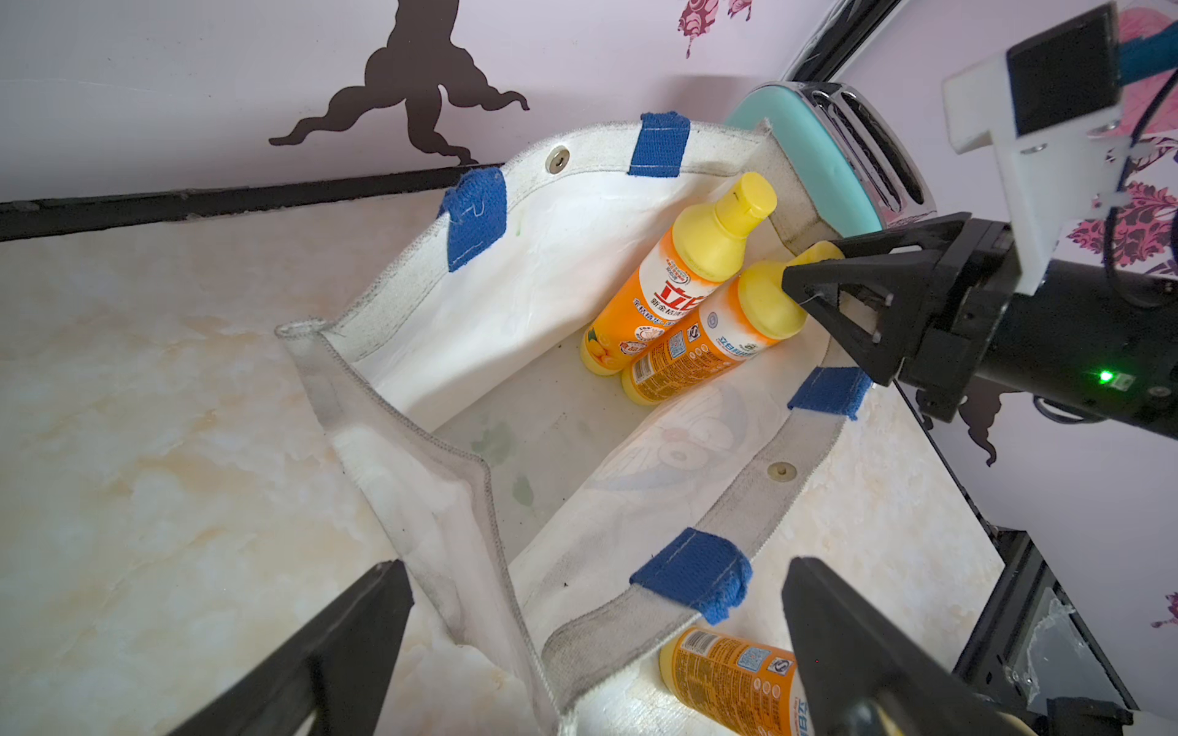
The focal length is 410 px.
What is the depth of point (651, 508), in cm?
21.7
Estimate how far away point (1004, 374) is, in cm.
19.3
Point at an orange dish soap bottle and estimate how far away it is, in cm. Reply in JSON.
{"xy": [746, 318], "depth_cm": 28.6}
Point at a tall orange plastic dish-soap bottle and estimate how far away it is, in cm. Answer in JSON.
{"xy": [697, 256], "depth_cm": 27.3}
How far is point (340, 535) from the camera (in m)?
0.304
